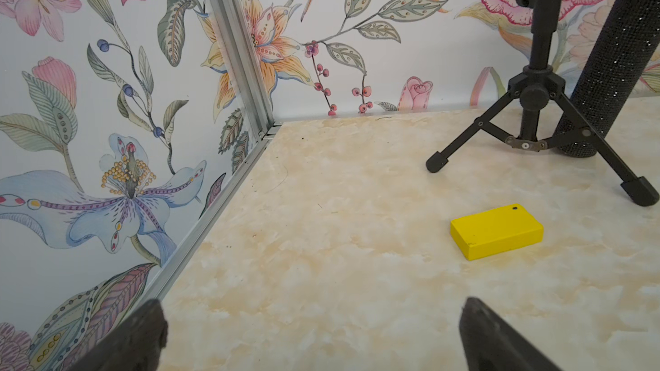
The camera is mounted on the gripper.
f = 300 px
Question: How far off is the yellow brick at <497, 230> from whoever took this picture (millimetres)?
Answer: 240 mm

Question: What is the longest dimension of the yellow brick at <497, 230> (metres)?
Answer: 0.066 m

